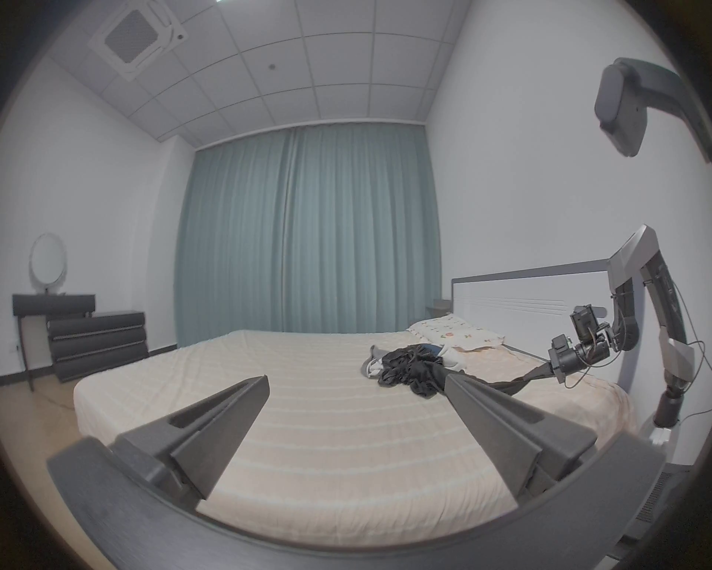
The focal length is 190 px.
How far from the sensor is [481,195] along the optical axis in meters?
1.152

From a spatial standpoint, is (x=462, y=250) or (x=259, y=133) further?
(x=259, y=133)

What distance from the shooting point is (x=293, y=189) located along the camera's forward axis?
2020 mm

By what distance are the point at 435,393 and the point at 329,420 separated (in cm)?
37.9

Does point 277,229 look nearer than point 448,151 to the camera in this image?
No

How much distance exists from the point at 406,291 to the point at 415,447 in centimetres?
170.7

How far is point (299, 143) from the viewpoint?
204.1cm

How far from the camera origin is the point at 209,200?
6.679 feet

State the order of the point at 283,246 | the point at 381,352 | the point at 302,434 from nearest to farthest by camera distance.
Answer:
1. the point at 302,434
2. the point at 381,352
3. the point at 283,246

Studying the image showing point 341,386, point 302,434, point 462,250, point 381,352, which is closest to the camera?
point 302,434

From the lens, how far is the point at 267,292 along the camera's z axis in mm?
1986

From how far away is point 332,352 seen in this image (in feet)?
3.702

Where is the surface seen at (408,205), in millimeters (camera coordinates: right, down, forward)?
(603, -880, 2008)

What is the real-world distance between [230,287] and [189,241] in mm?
956

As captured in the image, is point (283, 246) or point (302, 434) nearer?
point (302, 434)

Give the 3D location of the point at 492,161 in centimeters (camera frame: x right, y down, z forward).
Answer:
(90.6, -80.7, 95.8)

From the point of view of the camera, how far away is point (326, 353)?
110.1cm

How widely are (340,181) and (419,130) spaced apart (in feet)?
4.346

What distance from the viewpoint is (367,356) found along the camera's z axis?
1.053 m

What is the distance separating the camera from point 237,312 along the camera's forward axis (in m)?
1.991

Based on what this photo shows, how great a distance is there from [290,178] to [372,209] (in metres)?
1.029

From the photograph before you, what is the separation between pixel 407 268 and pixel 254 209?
1.873 m

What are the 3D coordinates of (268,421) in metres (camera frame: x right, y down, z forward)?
(-0.249, 0.394, 0.454)
